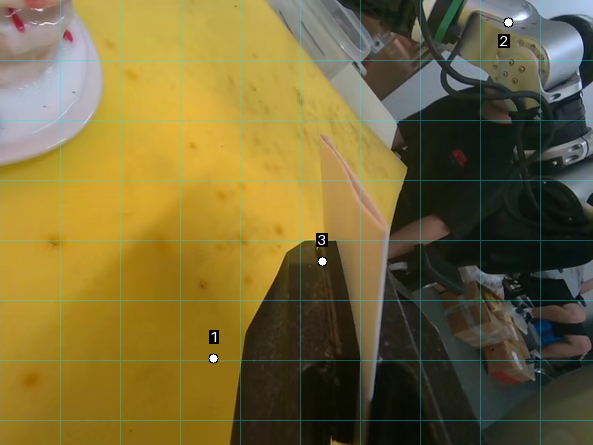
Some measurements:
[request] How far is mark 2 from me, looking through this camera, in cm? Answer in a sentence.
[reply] Mark 2 sits 25.4cm from the camera.
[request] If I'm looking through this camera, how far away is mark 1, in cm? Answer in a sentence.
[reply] The depth of mark 1 is 6.3cm.
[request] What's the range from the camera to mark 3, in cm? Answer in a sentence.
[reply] Mark 3 sits 7.1cm from the camera.
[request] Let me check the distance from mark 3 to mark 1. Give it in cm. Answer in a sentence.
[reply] In the real scene, mark 3 and mark 1 are separated by 2.6cm, point to point.
